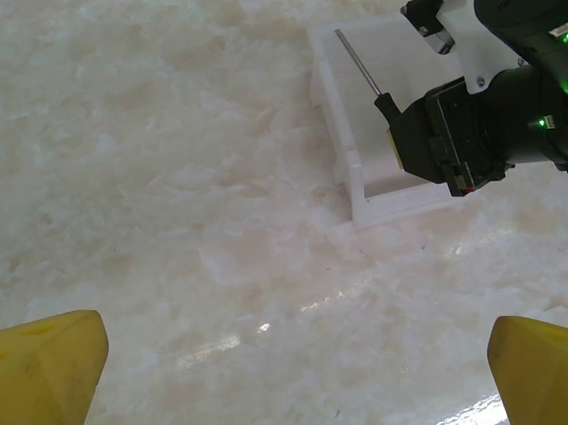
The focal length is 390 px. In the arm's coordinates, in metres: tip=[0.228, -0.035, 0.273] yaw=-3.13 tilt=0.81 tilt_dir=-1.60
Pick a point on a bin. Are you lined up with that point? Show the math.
Bin: at (330, 101)
Spot straight below the gripper: (285, 336)
Offset right in the image ≈ 0.035 m
Offset up in the image ≈ 0.188 m
Image right, in the arm's axes = (cos(yaw), sin(yaw)) = (cos(-3.13), sin(-3.13)) = (-1.000, -0.012)
Image up, in the arm's axes = (-sin(yaw), cos(yaw)) = (0.012, -1.000)
Move = offset right * image right + offset up * image up = 0.035 * (-1.000, -0.012) + 0.188 * (0.012, -1.000) = (-0.033, -0.188) m
New position = tip + move = (0.228, -0.035) + (-0.033, -0.188) = (0.195, -0.223) m
Length of the move = sqrt((-0.033)^2 + (-0.188)^2) = 0.191 m
Lined up (within 0.02 m)? 0.191 >= 0.02, so no
